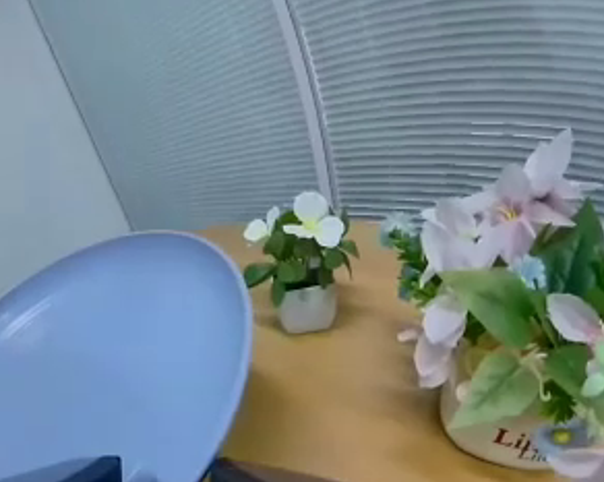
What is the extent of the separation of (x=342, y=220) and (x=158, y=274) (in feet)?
0.64

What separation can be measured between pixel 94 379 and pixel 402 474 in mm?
237

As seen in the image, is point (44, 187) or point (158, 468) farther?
point (44, 187)

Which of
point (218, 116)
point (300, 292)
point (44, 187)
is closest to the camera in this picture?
point (300, 292)

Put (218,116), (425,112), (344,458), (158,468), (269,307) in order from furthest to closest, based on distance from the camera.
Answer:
(218,116), (425,112), (269,307), (344,458), (158,468)

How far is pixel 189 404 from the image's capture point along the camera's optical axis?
4.58 inches

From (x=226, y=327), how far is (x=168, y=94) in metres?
1.09

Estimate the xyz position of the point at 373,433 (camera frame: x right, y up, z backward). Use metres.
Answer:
(0.071, -0.156, -0.250)

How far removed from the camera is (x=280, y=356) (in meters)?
0.34

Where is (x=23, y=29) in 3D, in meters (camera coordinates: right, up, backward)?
(-1.111, 1.079, -0.972)

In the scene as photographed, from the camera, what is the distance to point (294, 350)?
1.135 feet

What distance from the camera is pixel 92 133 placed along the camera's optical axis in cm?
125.7

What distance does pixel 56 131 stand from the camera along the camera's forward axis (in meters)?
1.15

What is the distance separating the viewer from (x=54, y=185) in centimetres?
116.0

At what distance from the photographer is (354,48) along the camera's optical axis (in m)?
0.73

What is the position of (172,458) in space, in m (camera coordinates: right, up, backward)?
(-0.046, -0.088, -0.100)

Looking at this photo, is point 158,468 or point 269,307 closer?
point 158,468

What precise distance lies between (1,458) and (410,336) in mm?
264

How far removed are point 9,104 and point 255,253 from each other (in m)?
1.38

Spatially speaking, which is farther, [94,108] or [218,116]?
[94,108]

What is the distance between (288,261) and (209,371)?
0.644ft

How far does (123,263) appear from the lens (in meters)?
0.18

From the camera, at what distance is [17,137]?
3.302ft
